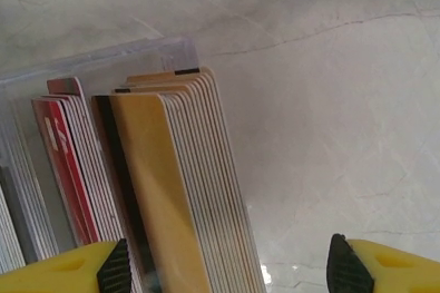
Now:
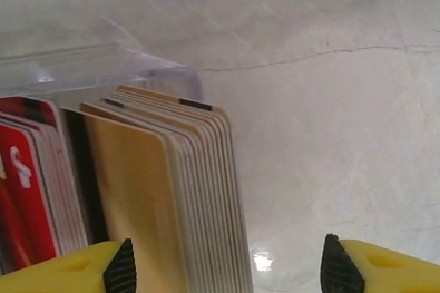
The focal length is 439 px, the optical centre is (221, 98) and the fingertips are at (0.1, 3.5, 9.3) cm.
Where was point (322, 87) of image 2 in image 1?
[338, 60]
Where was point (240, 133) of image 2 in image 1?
[262, 110]
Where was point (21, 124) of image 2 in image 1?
[56, 97]
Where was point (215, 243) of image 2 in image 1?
[212, 191]
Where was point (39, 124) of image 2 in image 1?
[68, 95]
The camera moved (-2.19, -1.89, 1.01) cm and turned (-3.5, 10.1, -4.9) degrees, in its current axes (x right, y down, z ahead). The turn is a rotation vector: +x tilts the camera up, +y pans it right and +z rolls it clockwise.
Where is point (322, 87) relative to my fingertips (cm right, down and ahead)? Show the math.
Match in image 1: (338, 60)
Lens distortion: small
Without the rotation = (338, 60) rotated by (3.5, -10.1, 4.9) degrees = (262, 41)
Disparity in x = 262 − 322 = -60 px
Pixels from centre = 262 − 221 = 41 px
Depth = (focal length × move right − pixels from centre × move ahead) / disparity = (439 × (-2.19) − 41 × 1.01) / (-60) = (-961.41 − 41.41) / (-60) = -1002.82 / (-60) = 16.7 cm
Right of the camera = (x − centre x) × depth / focal length = (322 − 221) × 16.7 / 439 = 3.8 cm
Down from the camera = (y − centre y) × depth / focal length = (87 − 98) × 16.7 / 439 = -0.4 cm
Offset = (right, down, depth) − fingertips = (3.8, -0.4, 16.7) − (0.1, 3.5, 9.3) = (3.7, -3.9, 7.4) cm
Is that point where the fingertips would close? no
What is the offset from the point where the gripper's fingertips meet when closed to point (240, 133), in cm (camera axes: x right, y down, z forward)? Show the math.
Match in image 1: (262, 110)
Lens distortion: small
Without the rotation = (262, 110) rotated by (3.5, -10.1, 4.9) degrees = (184, 83)
Disparity in x = 184 − 240 = -56 px
Pixels from centre = 184 − 221 = -37 px
Depth = (focal length × move right − pixels from centre × move ahead) / disparity = (439 × (-2.19) − (-37) × 1.01) / (-56) = (-961.41 − (-37.37)) / (-56) = -924.04 / (-56) = 16.5 cm
Right of the camera = (x − centre x) × depth / focal length = (240 − 221) × 16.5 / 439 = 0.7 cm
Down from the camera = (y − centre y) × depth / focal length = (133 − 98) × 16.5 / 439 = 1.3 cm
Offset = (right, down, depth) − fingertips = (0.7, 1.3, 16.5) − (0.1, 3.5, 9.3) = (0.6, -2.2, 7.2) cm
Is that point where the fingertips would close? no
